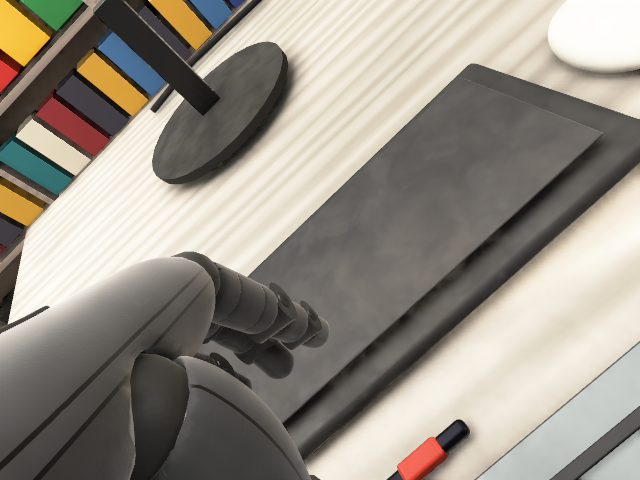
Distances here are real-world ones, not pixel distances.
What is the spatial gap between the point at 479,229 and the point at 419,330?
3.65 inches

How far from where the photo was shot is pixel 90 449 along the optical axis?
62 millimetres

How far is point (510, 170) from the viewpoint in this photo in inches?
14.49

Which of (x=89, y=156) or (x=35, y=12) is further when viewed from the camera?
(x=89, y=156)

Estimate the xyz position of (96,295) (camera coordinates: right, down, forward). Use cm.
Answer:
(-4.5, 1.1, 9.1)

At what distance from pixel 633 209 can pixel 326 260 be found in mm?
251

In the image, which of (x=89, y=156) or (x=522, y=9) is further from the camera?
(x=89, y=156)

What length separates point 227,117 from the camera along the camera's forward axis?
0.740 metres

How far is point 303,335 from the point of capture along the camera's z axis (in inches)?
7.53

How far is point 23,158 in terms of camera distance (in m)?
1.980

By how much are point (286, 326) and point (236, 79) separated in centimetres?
71.1

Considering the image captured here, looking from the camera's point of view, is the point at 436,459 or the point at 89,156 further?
the point at 89,156

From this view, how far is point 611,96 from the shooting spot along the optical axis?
0.383 m

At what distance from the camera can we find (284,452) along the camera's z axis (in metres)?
0.090

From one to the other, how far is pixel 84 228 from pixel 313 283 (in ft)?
2.435

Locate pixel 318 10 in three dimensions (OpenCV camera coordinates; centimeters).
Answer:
(-0.3, -43.3, 85.1)

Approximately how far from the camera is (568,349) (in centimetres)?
30.1

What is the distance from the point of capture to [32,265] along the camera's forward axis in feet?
3.442

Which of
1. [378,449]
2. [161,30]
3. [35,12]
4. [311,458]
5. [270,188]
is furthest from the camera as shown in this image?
[161,30]

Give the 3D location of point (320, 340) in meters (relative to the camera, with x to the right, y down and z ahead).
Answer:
(0.000, 0.045, 0.204)

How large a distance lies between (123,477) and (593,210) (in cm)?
36.6

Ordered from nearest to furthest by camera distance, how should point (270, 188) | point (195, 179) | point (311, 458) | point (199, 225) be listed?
1. point (311, 458)
2. point (270, 188)
3. point (199, 225)
4. point (195, 179)

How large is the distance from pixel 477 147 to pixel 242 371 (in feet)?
0.980
